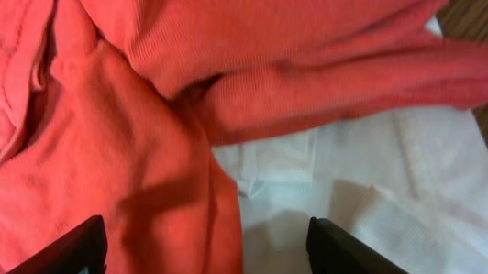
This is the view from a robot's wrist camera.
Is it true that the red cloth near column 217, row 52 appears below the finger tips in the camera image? No.
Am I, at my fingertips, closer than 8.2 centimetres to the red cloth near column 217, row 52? Yes.
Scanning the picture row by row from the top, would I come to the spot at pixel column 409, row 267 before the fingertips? No.
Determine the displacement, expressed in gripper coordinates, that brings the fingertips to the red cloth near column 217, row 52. Right by 0.1 centimetres, up by 5.4 centimetres, forward by 1.5 centimetres.
